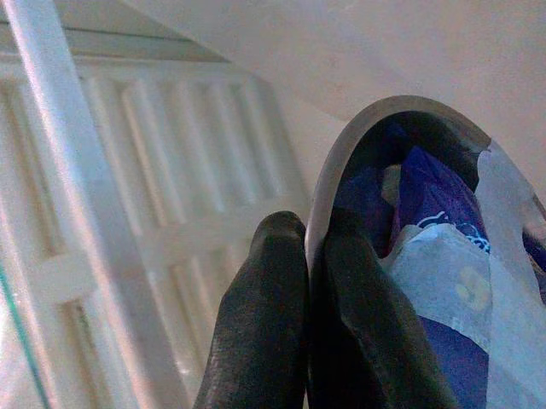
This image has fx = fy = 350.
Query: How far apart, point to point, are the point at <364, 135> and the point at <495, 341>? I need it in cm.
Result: Close to 6.9 cm.
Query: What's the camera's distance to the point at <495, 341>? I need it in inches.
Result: The point at <495, 341> sits about 3.7 in away.
